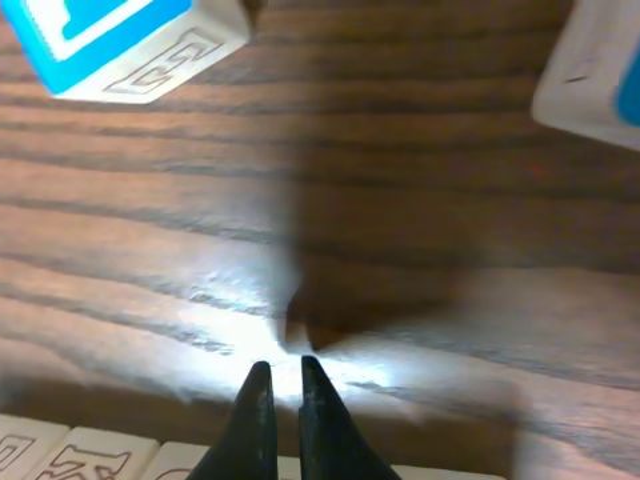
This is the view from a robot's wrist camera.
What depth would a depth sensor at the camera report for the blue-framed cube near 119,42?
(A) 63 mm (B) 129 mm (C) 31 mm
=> (A) 63 mm
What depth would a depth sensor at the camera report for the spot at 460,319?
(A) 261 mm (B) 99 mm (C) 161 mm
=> (B) 99 mm
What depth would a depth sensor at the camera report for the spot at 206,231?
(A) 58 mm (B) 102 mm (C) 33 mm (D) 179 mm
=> (B) 102 mm
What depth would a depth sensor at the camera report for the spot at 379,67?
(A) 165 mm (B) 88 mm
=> (B) 88 mm
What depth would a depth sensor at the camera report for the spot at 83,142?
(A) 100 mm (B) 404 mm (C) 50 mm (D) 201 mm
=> (A) 100 mm
